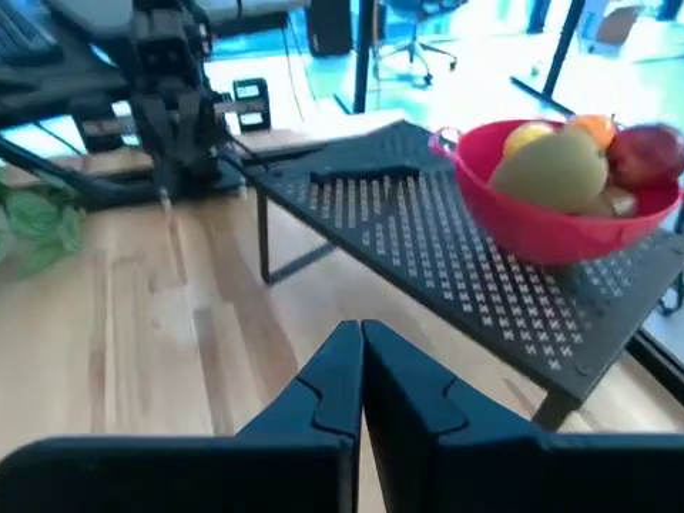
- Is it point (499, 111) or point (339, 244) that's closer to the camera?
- Point (339, 244).
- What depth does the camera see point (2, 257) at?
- 0.533 metres.
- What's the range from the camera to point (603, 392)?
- 0.439 metres.
